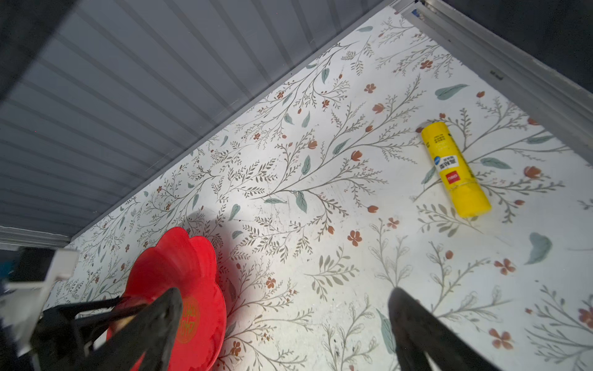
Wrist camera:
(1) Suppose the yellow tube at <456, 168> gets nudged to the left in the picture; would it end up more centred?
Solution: Yes
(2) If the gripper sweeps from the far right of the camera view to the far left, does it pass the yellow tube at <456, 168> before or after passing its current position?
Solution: Before
